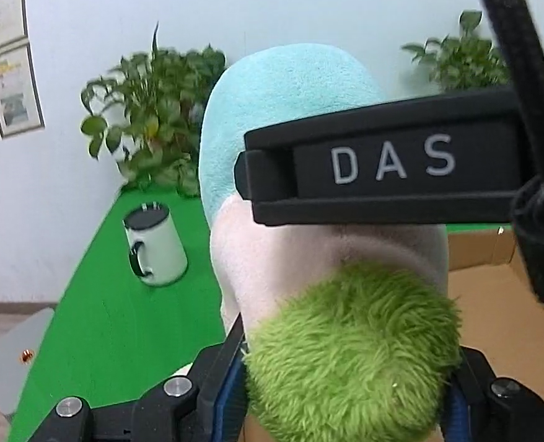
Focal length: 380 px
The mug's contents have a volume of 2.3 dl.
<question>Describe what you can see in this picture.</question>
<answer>Black gripper parts, one marked DAS, are around a plush item in light blue, pale pink and fuzzy green, with a white mug on a green surface, a cardboard box and leafy plants behind.</answer>
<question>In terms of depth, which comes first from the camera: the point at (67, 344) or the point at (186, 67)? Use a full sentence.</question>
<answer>In the depth comparison of the point at (67, 344) and the point at (186, 67), the closer one is the point at (67, 344).</answer>
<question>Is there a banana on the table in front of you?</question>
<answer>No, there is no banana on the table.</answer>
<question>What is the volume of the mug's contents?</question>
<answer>2.3 dl</answer>
